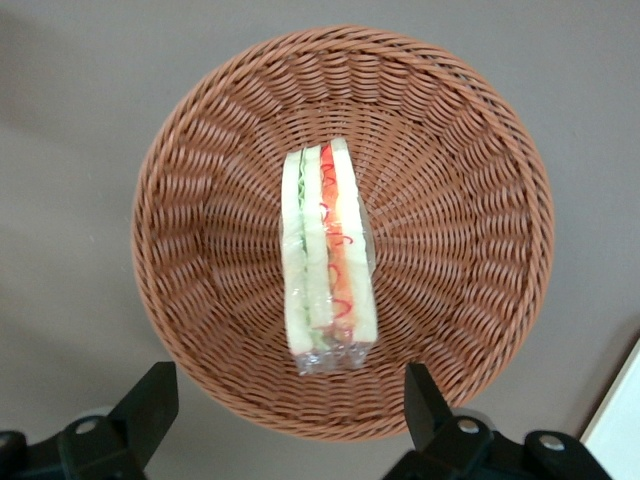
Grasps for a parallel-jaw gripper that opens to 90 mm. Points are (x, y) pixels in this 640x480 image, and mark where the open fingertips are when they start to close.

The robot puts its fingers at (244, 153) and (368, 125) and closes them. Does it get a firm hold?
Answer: No

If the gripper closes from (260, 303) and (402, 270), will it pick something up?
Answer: Yes

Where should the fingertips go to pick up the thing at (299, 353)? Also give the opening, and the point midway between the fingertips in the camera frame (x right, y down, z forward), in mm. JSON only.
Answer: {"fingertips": [[266, 256], [384, 241]], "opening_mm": 70, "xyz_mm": [1, 2, 229]}

